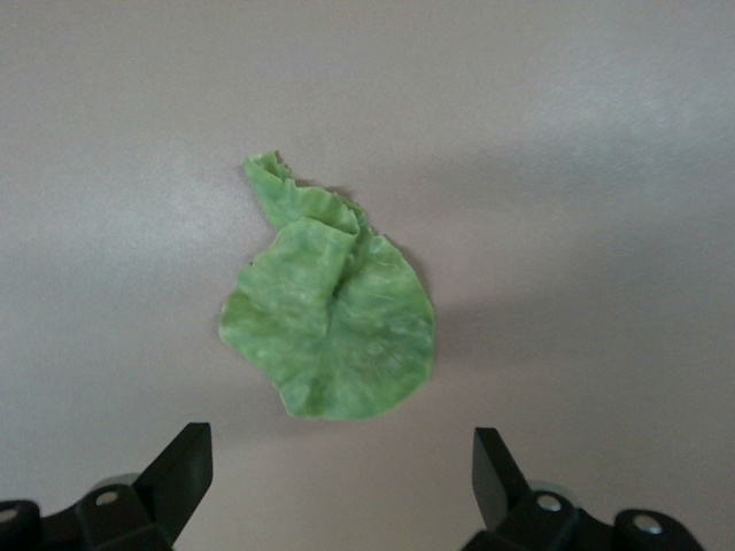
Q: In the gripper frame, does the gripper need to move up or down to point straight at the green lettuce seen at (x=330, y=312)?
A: up
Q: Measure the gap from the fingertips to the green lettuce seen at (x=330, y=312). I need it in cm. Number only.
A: 8.2
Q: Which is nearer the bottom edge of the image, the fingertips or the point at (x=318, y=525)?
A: the point at (x=318, y=525)
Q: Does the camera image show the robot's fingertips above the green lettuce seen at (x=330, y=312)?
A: no
